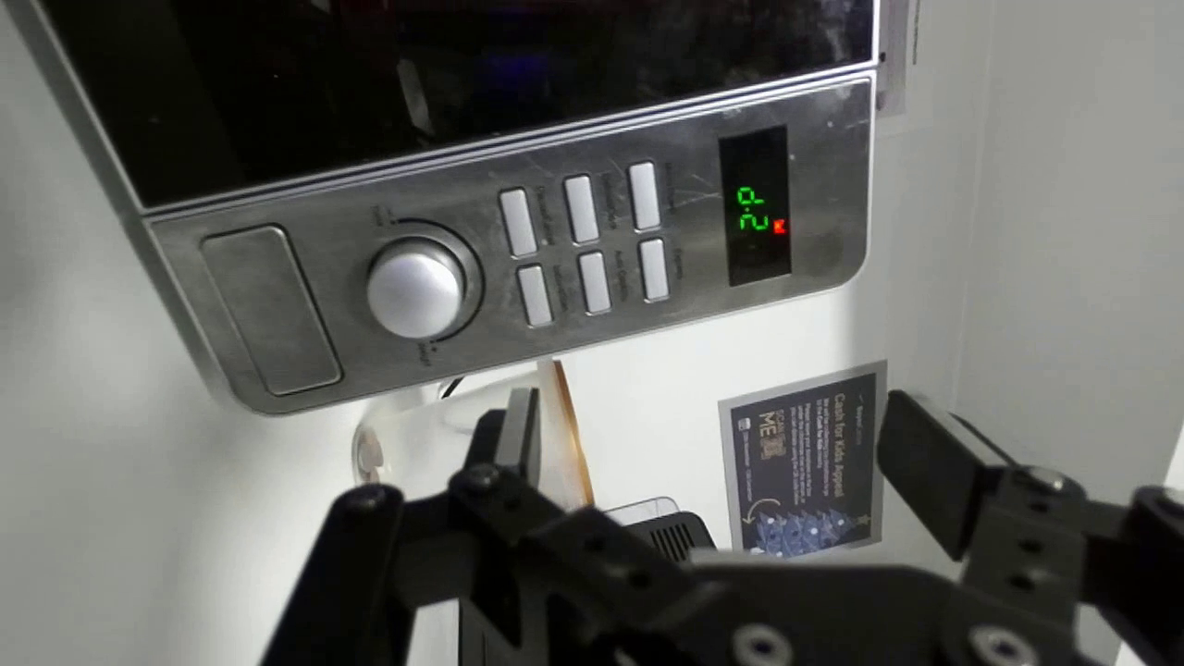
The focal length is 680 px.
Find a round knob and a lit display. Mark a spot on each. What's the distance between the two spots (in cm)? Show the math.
Round knob: at (415, 288), depth: about 22.0 cm
Lit display: at (758, 203), depth: about 23.8 cm
Gap in the image plane: about 11.9 cm
Depth gap = 23.8 - 22.0 = 1.8 cm
Total distance = sqrt(gap in the image plane^2 + depth gap^2) = sqrt(11.9^2 + 1.8^2) = 12.0 cm
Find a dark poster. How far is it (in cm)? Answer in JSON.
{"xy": [802, 462], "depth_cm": 95.4}
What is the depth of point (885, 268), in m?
0.818
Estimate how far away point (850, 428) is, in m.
0.934
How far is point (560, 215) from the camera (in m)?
0.229
